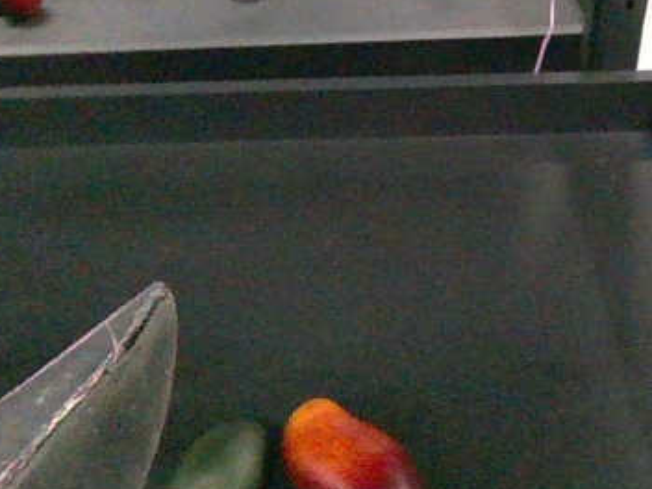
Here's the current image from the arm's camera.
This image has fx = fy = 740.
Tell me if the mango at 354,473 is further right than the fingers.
nope
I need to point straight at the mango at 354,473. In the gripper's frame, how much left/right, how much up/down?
48 millimetres left / 335 millimetres down
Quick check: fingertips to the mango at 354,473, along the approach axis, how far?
222 millimetres
